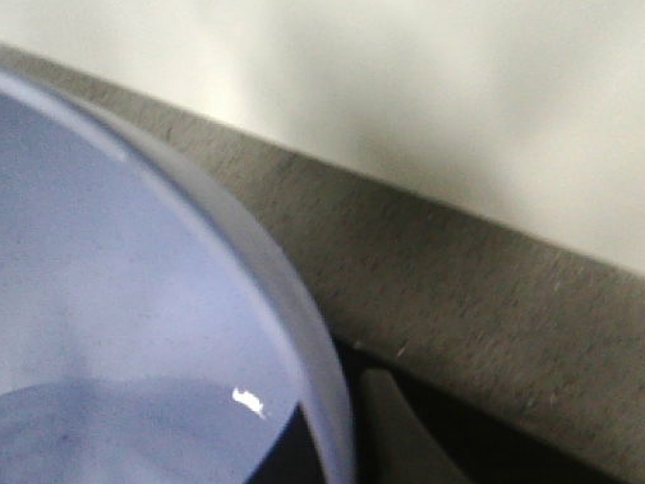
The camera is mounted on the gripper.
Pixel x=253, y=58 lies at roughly 15 inches from the camera.
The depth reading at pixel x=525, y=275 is 13 inches.
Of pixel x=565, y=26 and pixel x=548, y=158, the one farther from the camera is pixel x=548, y=158.
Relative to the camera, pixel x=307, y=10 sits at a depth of 13 inches.
